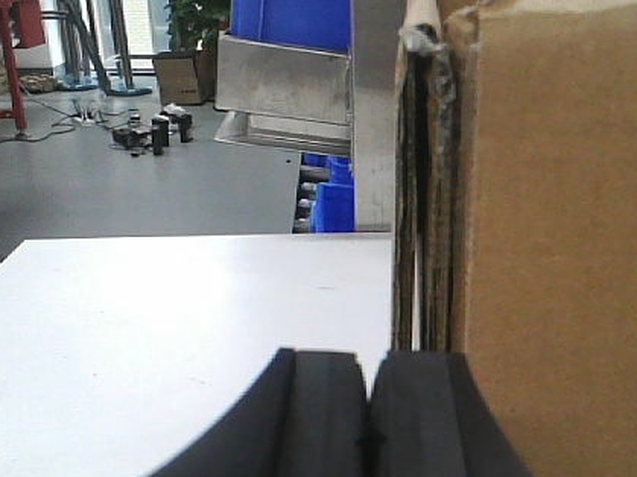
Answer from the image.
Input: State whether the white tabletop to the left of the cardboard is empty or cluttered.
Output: Empty
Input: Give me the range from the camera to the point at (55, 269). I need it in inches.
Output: 27
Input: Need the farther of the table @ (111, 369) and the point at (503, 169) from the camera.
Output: table @ (111, 369)
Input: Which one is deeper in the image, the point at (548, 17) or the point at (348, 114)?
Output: point at (348, 114)
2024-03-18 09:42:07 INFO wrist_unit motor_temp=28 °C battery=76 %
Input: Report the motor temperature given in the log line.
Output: The motor temperature is 28 °C.
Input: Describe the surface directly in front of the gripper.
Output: It is a smooth, flat white tabletop.
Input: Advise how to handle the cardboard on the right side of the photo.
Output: Grip it gently but firmly so that the cardboard doesn't get crushed or bent.
